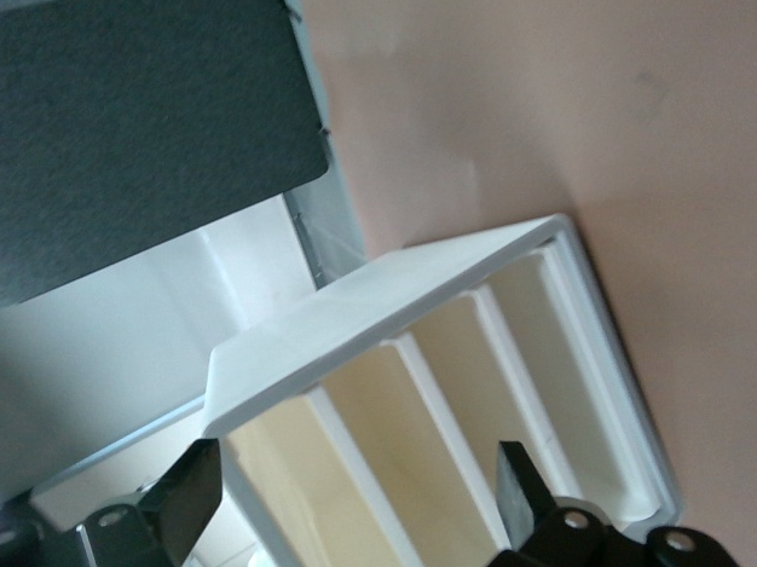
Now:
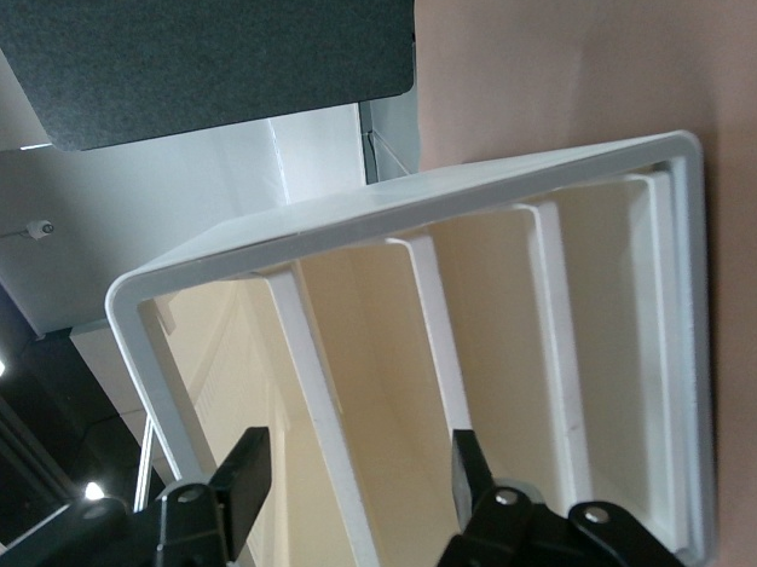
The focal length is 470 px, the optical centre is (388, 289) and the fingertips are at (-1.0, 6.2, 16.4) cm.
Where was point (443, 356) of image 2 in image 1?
[441, 415]
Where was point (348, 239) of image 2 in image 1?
[355, 352]
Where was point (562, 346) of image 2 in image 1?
[522, 381]
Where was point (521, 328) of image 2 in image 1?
[489, 375]
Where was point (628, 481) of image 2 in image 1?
[601, 469]
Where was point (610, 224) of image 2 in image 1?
[529, 283]
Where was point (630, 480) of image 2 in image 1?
[602, 467]
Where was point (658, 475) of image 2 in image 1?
[622, 458]
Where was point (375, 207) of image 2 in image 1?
[366, 322]
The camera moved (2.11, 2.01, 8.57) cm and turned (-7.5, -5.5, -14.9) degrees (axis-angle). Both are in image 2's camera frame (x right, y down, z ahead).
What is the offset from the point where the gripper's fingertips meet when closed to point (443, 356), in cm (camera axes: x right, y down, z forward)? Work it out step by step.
Match in image 1: (441, 415)
Lens distortion: small
With the camera's turn undone = (441, 415) rotated by (7.5, 5.5, 14.9) degrees = (459, 368)
Shift in x = 459 - 443 = 16 px
Pixels from centre = 459 - 388 = 71 px
Depth = (focal length * move right - pixels from centre * move ahead) / shift = (470 * 2.11 - 71 * 8.57) / 16 = (991.7 - 608.47) / 16 = 383.23 / 16 = 24.0 cm
Right of the camera = (x - centre x) * depth / focal length = (443 - 388) * 24.0 / 470 = 2.8 cm
Down from the camera = (y - centre y) * depth / focal length = (356 - 289) * 24.0 / 470 = 3.4 cm
From the fingertips = (right, down, depth) - fingertips = (2.8, 3.4, 24.0) - (-1.0, 6.2, 16.4) = (3.8, -2.8, 7.6) cm
Would the fingertips close on that exact spot? no
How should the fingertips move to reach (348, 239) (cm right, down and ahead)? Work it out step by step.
Match in image 1: (355, 352)
Lens distortion: small
With the camera's turn undone = (355, 352) rotated by (7.5, 5.5, 14.9) degrees = (393, 286)
Shift in y = 286 - 239 = 47 px
Pixels from centre = 286 - 289 = -3 px
Depth = (focal length * move down - pixels from centre * move ahead) / shift = (470 * 2.01 - (-3) * 8.57) / 47 = (944.7 - (-25.71)) / 47 = 970.41 / 47 = 20.6 cm
Right of the camera = (x - centre x) * depth / focal length = (348 - 388) * 20.6 / 470 = -1.8 cm
Down from the camera = (y - centre y) * depth / focal length = (239 - 289) * 20.6 / 470 = -2.2 cm
From the fingertips = (right, down, depth) - fingertips = (-1.8, -2.2, 20.6) - (-1.0, 6.2, 16.4) = (-0.8, -8.4, 4.2) cm
Would the fingertips close on that exact spot? no
